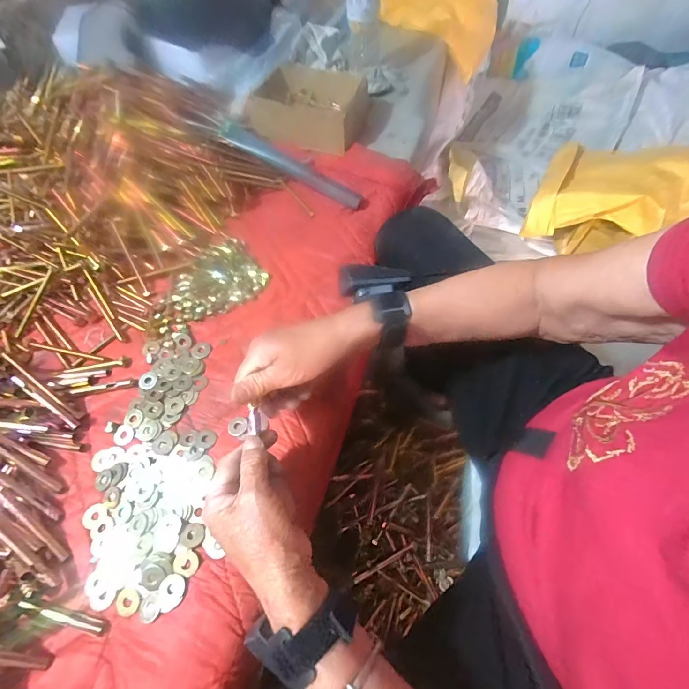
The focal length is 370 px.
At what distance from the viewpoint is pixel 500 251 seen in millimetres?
1153

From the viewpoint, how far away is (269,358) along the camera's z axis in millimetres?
334

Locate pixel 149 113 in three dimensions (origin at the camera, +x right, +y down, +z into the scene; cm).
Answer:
(-28.7, -34.1, 55.1)

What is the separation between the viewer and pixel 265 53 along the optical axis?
2.419 feet

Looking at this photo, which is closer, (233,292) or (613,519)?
(613,519)

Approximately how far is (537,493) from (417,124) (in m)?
0.724

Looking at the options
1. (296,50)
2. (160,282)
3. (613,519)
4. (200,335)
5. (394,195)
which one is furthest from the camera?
(296,50)

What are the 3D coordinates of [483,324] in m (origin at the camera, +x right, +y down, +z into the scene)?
(0.131, -0.019, 0.353)

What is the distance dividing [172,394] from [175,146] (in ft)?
1.245

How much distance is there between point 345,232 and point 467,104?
90.5cm

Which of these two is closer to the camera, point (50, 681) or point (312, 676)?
point (312, 676)

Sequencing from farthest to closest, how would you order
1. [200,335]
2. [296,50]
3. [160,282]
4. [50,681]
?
[296,50] → [160,282] → [200,335] → [50,681]

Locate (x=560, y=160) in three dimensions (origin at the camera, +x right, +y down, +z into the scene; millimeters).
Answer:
(593, -506, 1024)

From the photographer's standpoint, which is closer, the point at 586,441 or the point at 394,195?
the point at 586,441

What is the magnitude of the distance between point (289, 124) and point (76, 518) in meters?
0.657

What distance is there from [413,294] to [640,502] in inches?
8.74

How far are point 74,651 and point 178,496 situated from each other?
0.446 feet

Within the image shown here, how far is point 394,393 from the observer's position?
0.842 m

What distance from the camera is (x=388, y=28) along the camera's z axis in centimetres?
84.6

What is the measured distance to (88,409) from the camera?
16.91 inches

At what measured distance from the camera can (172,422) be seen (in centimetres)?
41.4

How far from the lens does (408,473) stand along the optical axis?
65.1 cm

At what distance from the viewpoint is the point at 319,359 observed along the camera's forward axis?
0.331 metres
